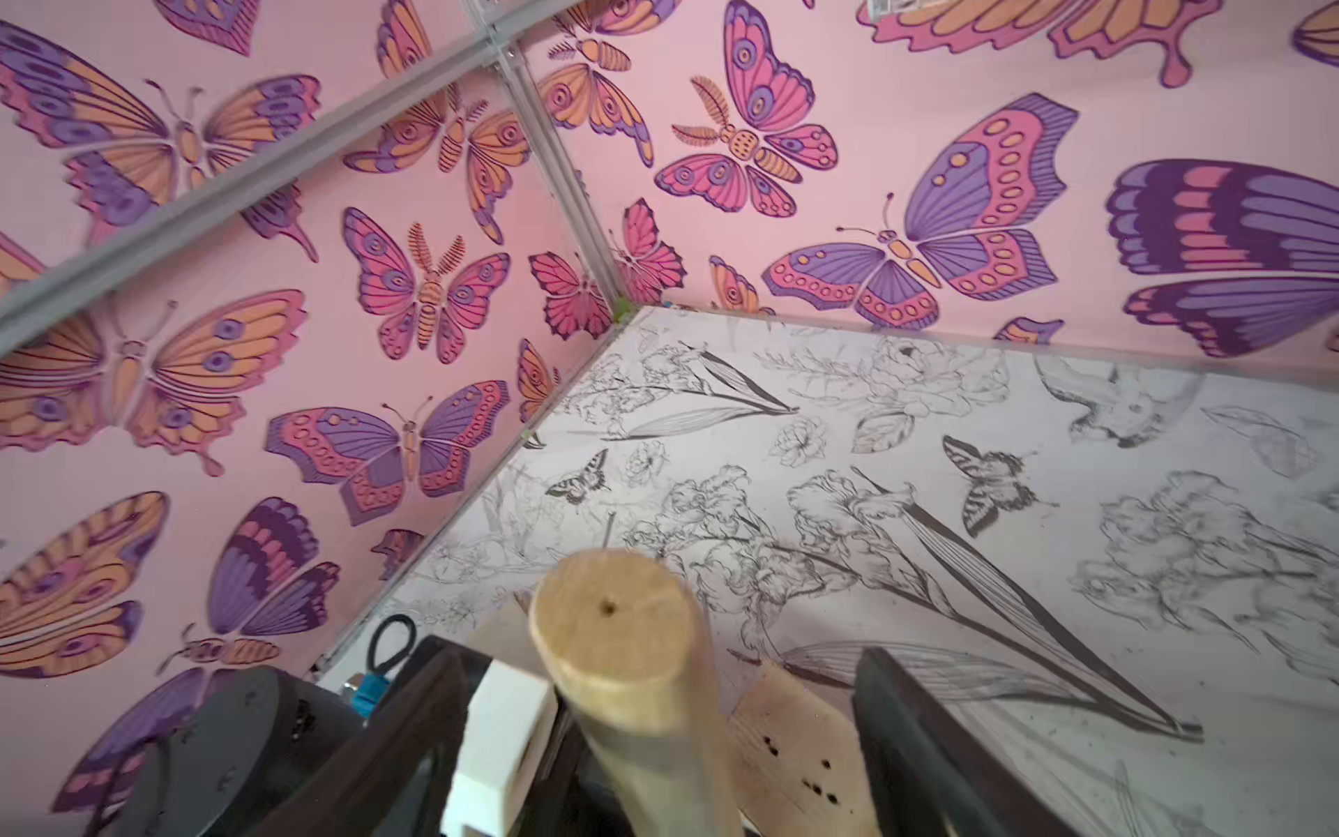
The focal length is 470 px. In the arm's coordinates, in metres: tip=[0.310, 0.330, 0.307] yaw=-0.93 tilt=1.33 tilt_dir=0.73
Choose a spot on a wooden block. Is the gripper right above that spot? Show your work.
Wooden block: pixel (797, 765)
Going straight down, the gripper lands at: (660, 680)
Error right in the image ~ -0.010 m, after correcting for the viewing angle (in raw pixels, the point is right of the landing spot)
Error up in the image ~ 0.046 m, after correcting for the viewing angle (in raw pixels, the point is below the landing spot)
Image right, in the arm's axes = (cos(yaw), sin(yaw)) = (cos(-0.93), sin(-0.93)) = (0.598, -0.802)
Image up, in the arm's axes = (-sin(yaw), cos(yaw)) = (0.802, 0.598)
Move = error right * image right + error up * image up = -0.010 * (0.598, -0.802) + 0.046 * (0.802, 0.598) = (0.031, 0.036) m
Target = tip + move = (0.310, 0.330) + (0.031, 0.036) = (0.341, 0.366) m
Length of the move = sqrt(0.031**2 + 0.036**2) = 0.048 m
Lined up (within 0.02 m)? 0.048 >= 0.02, so no
